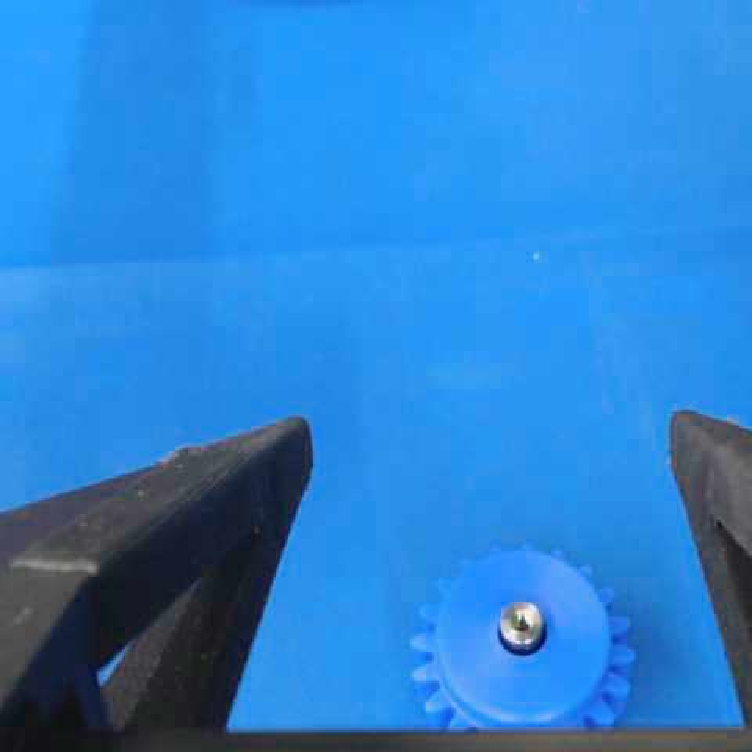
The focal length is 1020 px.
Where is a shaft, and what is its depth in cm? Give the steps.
Position in the image: (519, 625)
Edges: (522, 602), (522, 654)
Apparent span = 654 − 602 = 52 px
True span ≈ 1.4 cm
Depth = focal length × true span ÷ apparent span = 1020 × 1.4 ÷ 52 = 27.5 cm
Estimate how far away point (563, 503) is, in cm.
34.4
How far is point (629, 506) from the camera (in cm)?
34.4
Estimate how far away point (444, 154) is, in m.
0.432
